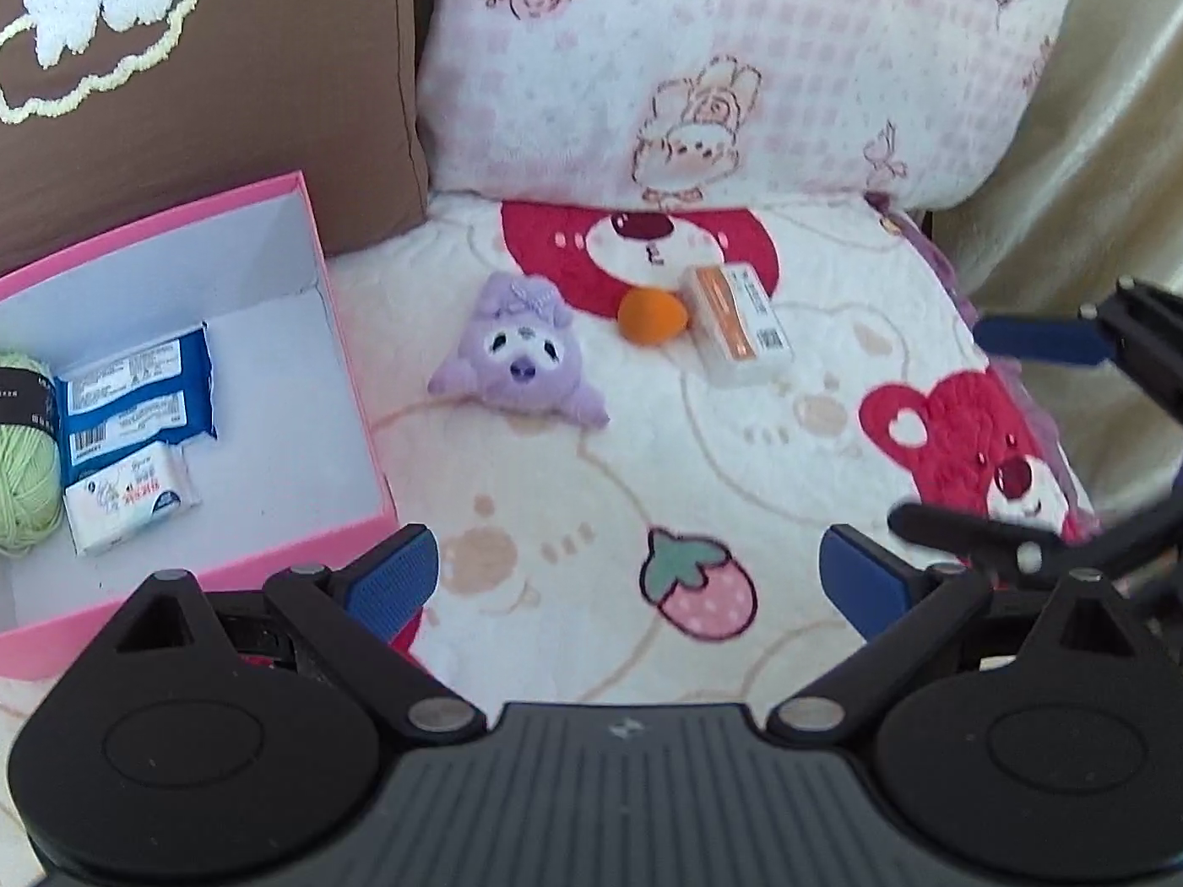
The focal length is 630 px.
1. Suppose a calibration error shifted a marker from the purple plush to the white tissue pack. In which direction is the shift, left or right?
left
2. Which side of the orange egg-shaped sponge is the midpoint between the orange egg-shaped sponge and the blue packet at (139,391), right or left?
left
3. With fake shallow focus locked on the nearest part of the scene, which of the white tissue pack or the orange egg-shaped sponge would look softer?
the orange egg-shaped sponge
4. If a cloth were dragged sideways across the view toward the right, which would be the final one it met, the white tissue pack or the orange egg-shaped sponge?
the orange egg-shaped sponge
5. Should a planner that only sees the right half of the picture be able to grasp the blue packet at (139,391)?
no
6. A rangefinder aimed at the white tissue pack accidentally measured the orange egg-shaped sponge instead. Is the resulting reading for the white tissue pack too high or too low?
too high
